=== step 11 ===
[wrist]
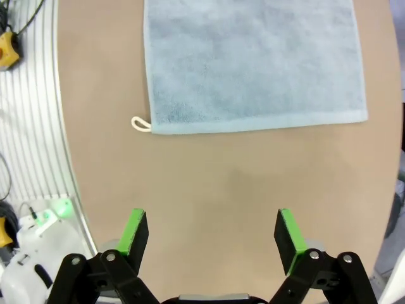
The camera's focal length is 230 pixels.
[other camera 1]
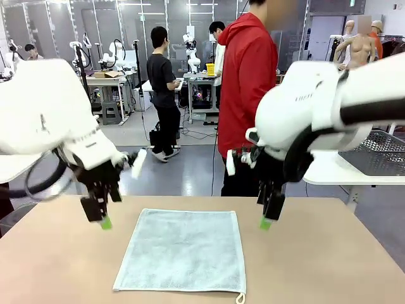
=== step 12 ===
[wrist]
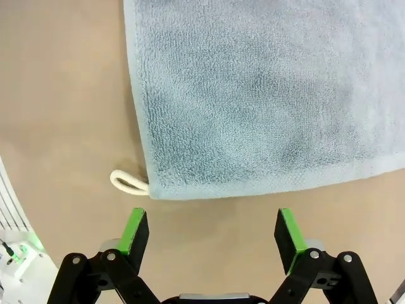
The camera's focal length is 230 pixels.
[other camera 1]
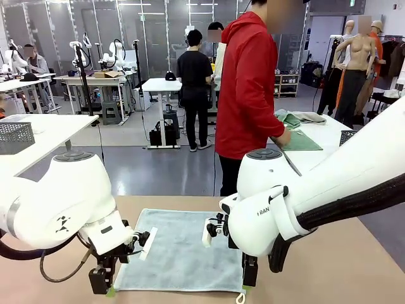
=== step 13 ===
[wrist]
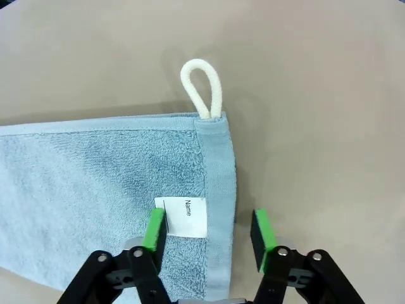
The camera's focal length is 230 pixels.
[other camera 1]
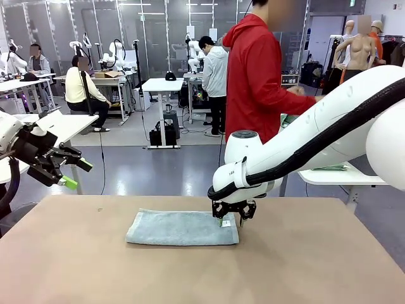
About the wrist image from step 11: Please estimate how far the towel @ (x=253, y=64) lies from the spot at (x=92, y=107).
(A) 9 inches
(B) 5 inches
(A) 9 inches
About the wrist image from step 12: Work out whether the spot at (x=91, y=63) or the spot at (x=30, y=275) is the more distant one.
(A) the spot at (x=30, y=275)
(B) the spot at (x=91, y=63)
(A) the spot at (x=30, y=275)
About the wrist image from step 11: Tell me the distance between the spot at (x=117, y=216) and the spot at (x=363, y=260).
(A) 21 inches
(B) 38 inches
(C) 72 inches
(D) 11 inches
(A) 21 inches
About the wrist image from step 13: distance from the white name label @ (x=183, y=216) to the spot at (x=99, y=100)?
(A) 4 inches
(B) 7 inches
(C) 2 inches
(A) 4 inches
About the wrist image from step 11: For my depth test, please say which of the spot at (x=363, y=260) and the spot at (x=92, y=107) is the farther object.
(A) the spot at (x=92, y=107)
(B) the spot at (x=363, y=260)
(B) the spot at (x=363, y=260)
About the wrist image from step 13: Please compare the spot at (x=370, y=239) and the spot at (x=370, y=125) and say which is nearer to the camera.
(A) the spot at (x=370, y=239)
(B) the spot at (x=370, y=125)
(B) the spot at (x=370, y=125)
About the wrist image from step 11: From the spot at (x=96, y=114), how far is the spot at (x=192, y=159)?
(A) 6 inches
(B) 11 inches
(A) 6 inches
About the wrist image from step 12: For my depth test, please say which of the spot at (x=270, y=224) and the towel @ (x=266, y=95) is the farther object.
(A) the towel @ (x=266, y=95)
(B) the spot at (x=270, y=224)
(B) the spot at (x=270, y=224)
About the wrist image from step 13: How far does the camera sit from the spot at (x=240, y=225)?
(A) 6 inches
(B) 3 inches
(A) 6 inches
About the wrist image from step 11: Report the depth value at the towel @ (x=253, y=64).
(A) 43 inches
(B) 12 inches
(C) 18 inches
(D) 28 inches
(B) 12 inches
